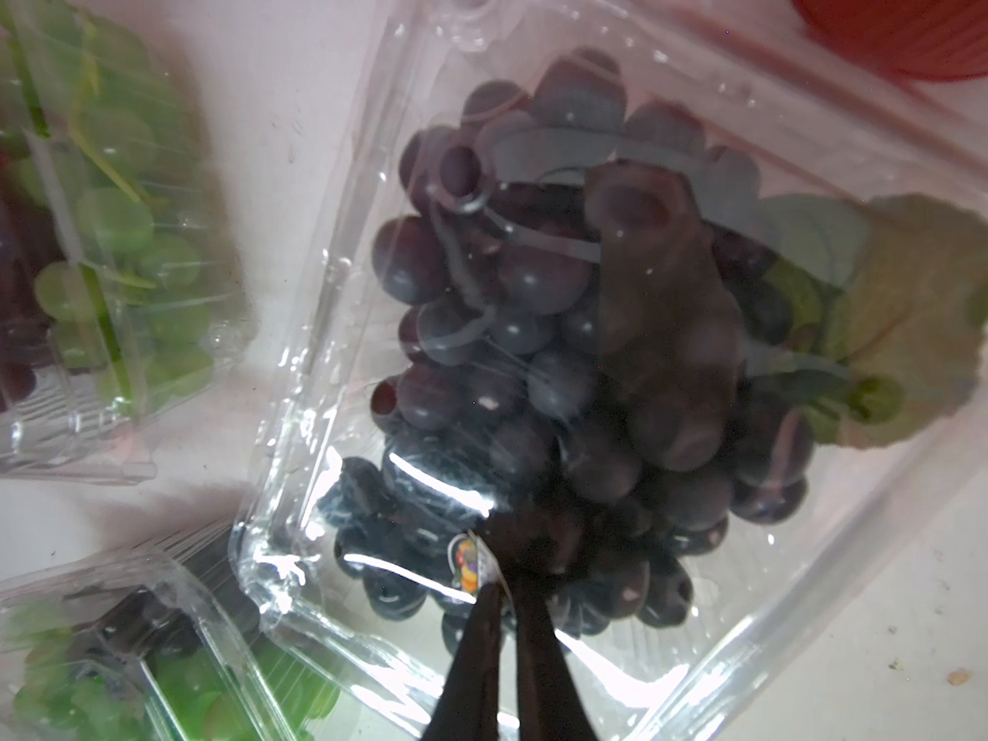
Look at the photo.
[request] lateral delta fingertips to the small round sticker at <468, 561>
Give it in m. Round it. Format: JSON Count left as positive.
[reply] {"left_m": 0.01}
